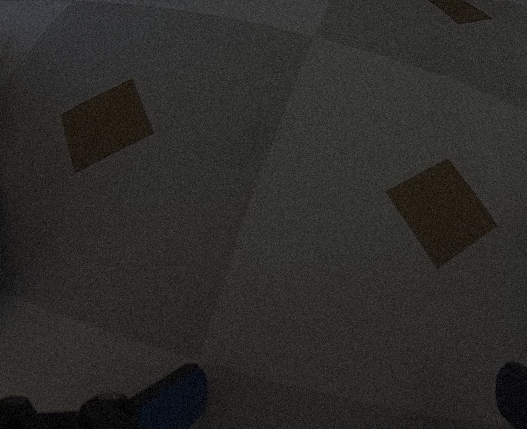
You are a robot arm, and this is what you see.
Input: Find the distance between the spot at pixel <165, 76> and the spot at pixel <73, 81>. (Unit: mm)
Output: Close to 54 mm.
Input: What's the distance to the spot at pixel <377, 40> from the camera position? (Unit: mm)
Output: I'd say 251 mm.
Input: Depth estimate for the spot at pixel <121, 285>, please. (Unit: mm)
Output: Maybe 172 mm.
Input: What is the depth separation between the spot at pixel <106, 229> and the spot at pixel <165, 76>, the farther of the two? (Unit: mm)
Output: That's about 44 mm.
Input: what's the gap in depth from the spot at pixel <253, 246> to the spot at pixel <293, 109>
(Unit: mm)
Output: About 38 mm.
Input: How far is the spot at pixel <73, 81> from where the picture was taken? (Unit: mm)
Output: Somewhere near 227 mm.
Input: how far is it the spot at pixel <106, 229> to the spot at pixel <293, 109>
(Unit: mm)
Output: About 107 mm.
